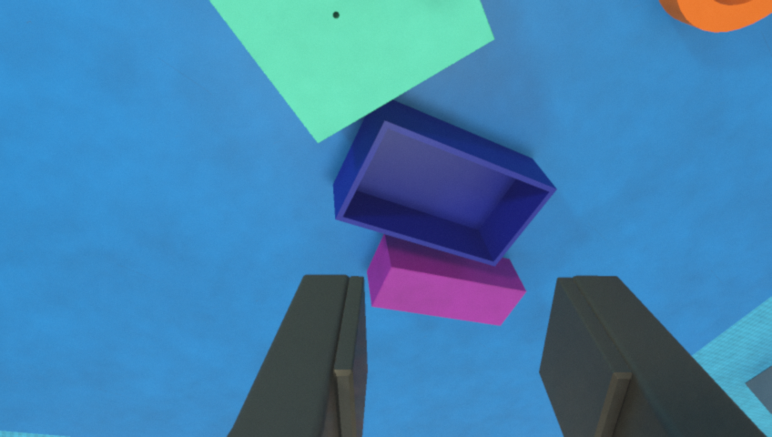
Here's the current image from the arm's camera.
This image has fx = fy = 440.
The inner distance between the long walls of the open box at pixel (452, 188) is 8.4 centimetres.
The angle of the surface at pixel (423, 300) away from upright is 90 deg.
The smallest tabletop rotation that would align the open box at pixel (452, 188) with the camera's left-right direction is 26 deg.
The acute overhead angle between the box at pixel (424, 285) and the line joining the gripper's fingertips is 21 deg.
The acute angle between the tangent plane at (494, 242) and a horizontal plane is 90 deg.
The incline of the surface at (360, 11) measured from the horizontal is 0 deg.
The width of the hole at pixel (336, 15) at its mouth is 0.4 centimetres.
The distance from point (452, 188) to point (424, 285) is 9.5 centimetres.
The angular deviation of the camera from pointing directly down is 38 deg.
